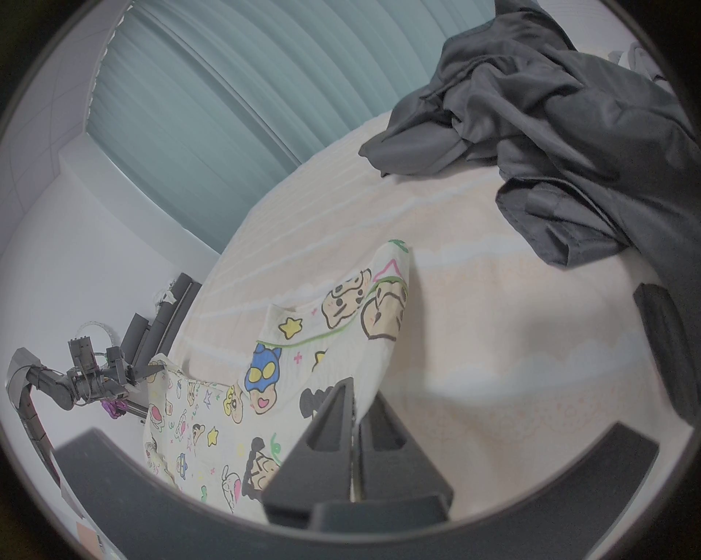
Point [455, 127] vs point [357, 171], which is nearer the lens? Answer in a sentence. Point [455, 127] is closest.
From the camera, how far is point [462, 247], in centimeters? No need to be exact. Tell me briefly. Depth: 11 centimeters.
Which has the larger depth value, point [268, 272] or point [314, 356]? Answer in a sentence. Point [268, 272], it's more distant.
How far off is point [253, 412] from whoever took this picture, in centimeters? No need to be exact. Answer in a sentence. That's 12 centimeters.
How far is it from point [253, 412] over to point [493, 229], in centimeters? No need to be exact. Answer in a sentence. I get 22 centimeters.
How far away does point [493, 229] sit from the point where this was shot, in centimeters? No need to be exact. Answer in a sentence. Its depth is about 10 centimeters.
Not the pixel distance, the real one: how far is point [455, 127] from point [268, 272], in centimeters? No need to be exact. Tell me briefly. About 30 centimeters, straight-line.
